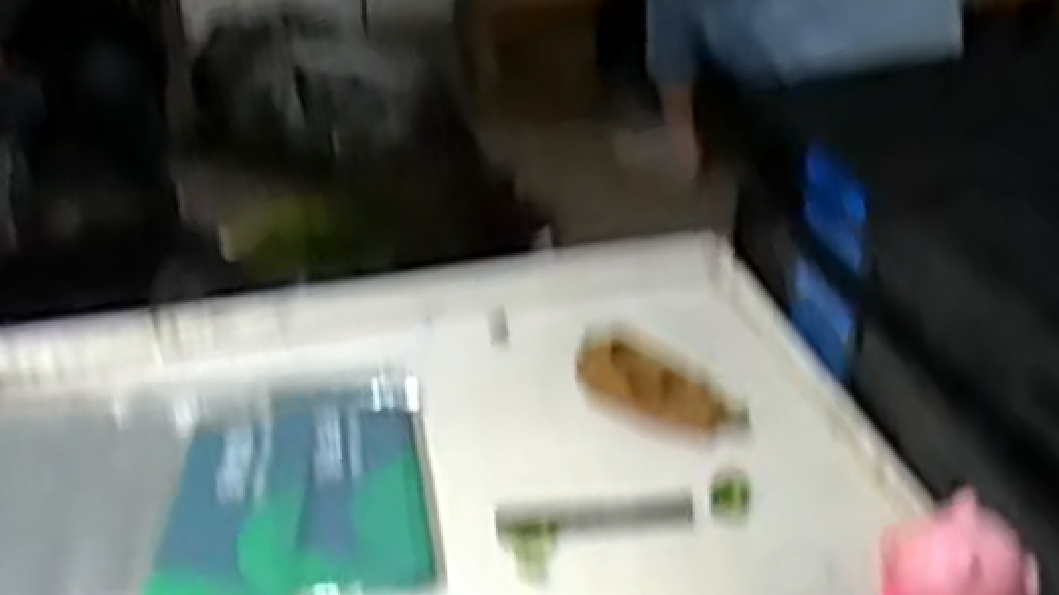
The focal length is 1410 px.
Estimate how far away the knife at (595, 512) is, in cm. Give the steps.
Opposite edges: (494, 523), (695, 508)
Actual span across the line of sight ≈ 14.2 cm
Span in the image = sqrt((695 - 494)^2 + (523 - 508)^2) = 202 px
Depth = focal length * actual span / span in the image = 1410 * 14.2 / 202 = 99.1 cm
